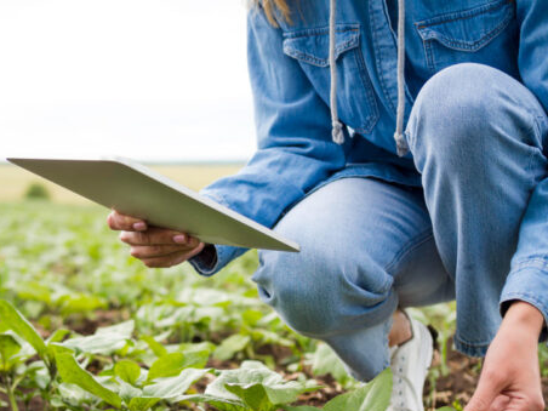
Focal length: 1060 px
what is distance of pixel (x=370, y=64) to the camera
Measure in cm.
105.0 centimetres
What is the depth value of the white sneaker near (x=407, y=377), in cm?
111.4 centimetres
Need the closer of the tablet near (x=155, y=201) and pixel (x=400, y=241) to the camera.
The tablet near (x=155, y=201)
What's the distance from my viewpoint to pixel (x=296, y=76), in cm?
112.9 centimetres
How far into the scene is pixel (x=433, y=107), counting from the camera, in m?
0.928 metres
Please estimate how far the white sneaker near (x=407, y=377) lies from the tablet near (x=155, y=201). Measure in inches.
15.3 inches
